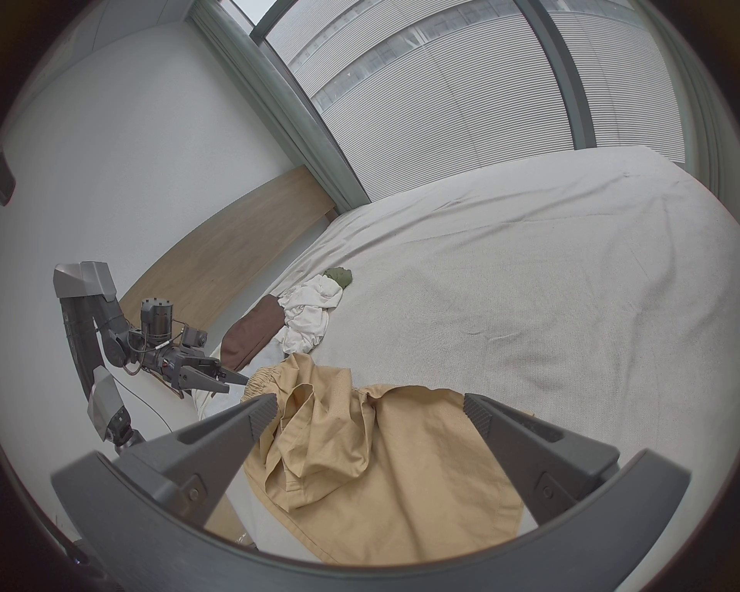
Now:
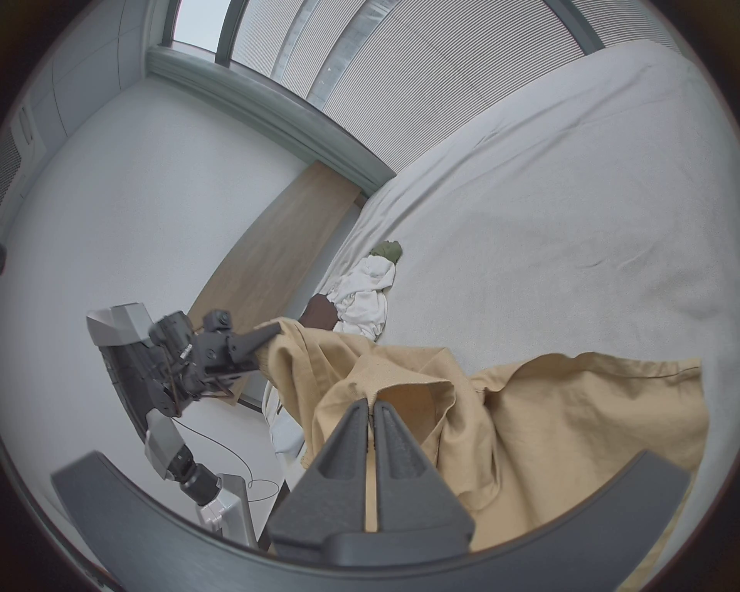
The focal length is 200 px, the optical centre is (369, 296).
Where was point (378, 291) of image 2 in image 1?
[324, 309]
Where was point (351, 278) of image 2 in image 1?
[304, 291]
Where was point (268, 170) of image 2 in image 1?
[255, 159]
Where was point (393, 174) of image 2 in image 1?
[368, 200]
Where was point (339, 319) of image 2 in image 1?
[285, 324]
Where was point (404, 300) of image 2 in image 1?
[342, 322]
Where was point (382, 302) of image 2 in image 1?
[325, 319]
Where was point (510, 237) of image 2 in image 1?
[429, 297]
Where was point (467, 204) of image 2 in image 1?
[411, 258]
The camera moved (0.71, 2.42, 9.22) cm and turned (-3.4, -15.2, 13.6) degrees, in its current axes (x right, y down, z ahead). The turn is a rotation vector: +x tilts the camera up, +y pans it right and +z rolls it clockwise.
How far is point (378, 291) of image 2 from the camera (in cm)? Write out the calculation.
In image 1: (324, 309)
Lens distortion: small
Corrected for the turn = (324, 309) rotated by (3.4, 15.2, -13.6) degrees = (380, 301)
Shift in y = 301 − 291 = 10 px
Pixels from centre = 301 − 296 = 5 px
Depth = (focal length × move down − pixels from centre × move ahead) ÷ shift = (200 × 2.42 − 5 × 9.22) ÷ 10 = (484 − 46.1) ÷ 10 = 437.9 ÷ 10 = 43.8 cm
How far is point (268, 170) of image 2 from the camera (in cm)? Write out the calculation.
In image 1: (255, 159)
Lens distortion: too large to triangulate
Depth ≈ 108.1 cm
